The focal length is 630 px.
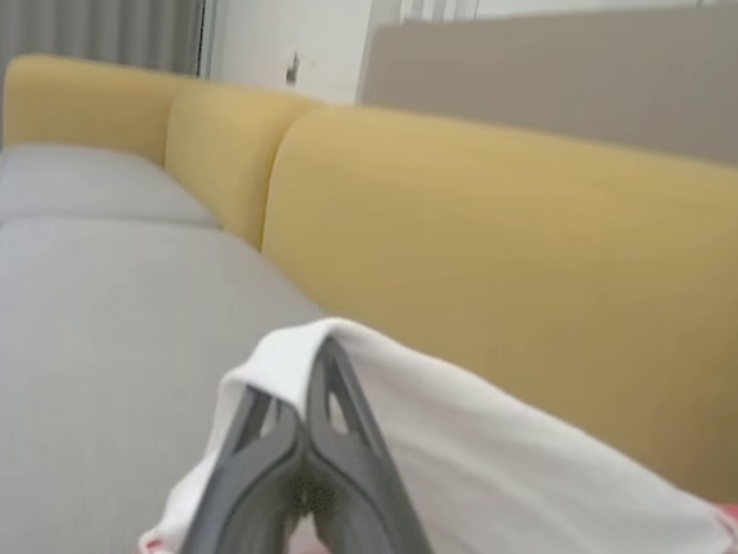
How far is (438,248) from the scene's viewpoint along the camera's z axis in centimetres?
85.9

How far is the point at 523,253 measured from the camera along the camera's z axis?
2.371ft

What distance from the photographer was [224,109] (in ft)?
5.79

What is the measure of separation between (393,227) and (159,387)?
462 millimetres

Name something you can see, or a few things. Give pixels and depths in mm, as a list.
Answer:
- yellow backrest [567,262]: 667 mm

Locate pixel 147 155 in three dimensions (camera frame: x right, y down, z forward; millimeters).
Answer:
(-897, -495, 2478)

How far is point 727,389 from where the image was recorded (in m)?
0.54

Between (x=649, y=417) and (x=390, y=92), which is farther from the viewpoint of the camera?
(x=390, y=92)

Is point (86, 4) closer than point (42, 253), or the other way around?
point (42, 253)

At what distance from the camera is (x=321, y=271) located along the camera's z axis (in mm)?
1174

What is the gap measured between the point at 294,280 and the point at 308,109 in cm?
43.8

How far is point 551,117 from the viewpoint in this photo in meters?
1.15

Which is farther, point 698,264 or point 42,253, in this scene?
point 42,253

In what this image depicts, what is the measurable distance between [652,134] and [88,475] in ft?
2.91

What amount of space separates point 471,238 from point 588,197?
16.2 centimetres

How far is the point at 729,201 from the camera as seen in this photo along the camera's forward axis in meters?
0.58

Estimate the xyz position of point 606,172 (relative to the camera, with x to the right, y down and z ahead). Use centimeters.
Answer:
(25.1, -11.1, 69.9)

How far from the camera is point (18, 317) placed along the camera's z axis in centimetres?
75.5
